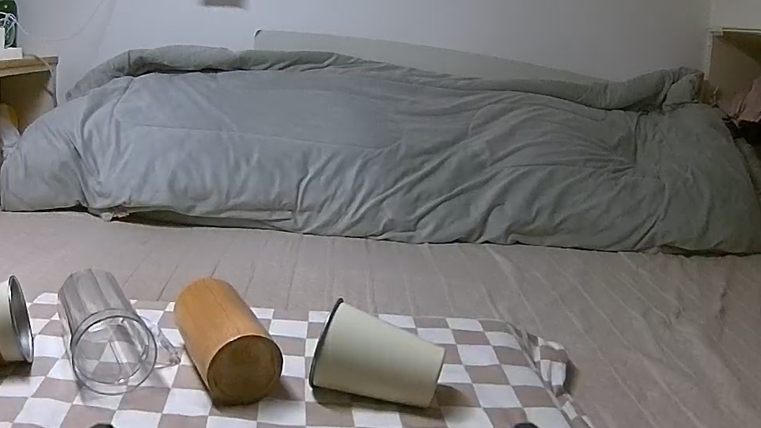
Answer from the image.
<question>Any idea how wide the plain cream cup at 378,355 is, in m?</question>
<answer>around 0.066 m</answer>
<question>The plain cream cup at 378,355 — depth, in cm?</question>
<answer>around 48.7 cm</answer>
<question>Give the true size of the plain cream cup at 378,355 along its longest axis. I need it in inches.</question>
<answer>around 4.2 in</answer>
